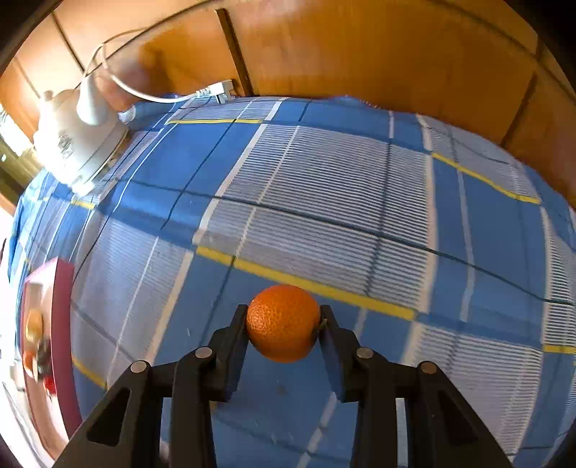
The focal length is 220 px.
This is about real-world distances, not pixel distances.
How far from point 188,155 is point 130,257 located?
0.402 ft

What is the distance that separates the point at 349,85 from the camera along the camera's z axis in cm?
21.1

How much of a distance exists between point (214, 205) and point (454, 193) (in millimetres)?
213

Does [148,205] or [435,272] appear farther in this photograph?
[148,205]

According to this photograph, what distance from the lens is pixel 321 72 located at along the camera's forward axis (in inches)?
8.09

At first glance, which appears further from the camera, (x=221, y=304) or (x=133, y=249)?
(x=133, y=249)

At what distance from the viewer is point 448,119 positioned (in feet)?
0.612

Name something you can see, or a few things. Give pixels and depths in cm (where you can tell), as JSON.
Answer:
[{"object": "orange", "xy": [283, 323], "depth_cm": 9.4}, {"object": "plug", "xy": [219, 90], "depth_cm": 23.7}, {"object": "kettle", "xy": [75, 140]}, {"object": "cord", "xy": [157, 99]}]

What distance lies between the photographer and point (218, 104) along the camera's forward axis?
0.822ft

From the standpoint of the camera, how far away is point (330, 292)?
0.137 meters

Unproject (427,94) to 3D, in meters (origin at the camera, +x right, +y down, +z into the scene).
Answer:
(0.174, -0.190, 0.174)

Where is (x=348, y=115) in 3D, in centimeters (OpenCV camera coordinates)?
(7.0, -14.8, 20.0)

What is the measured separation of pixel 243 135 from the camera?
209 millimetres

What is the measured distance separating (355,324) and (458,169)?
18.4 cm

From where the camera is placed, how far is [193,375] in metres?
0.063

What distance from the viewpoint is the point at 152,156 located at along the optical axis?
221 mm

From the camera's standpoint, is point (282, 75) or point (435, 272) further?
point (282, 75)

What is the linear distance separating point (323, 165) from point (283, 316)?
0.443ft
